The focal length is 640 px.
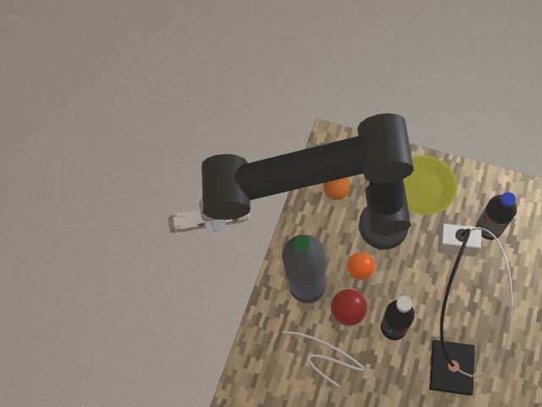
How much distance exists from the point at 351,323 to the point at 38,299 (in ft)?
4.712

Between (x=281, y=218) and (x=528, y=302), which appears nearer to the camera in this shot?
(x=528, y=302)

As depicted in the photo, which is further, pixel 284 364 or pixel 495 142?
pixel 495 142

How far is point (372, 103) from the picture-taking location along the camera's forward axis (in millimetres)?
2608

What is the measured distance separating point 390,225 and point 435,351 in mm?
294

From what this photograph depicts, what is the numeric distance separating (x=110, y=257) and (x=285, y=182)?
143.8cm

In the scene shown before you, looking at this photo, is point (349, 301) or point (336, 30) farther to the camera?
point (336, 30)

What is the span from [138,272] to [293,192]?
1.010m

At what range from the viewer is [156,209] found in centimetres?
251.1

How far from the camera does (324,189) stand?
1576 mm

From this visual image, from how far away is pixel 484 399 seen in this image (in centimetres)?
139.8

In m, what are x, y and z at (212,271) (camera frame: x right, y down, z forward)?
(-0.219, 0.254, 2.394)

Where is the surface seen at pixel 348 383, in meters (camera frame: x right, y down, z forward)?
(0.173, 0.401, 1.435)

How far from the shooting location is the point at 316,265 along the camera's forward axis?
1291mm

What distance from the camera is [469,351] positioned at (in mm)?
1408

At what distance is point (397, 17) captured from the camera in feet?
9.049

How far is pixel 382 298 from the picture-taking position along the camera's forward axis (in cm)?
150.2
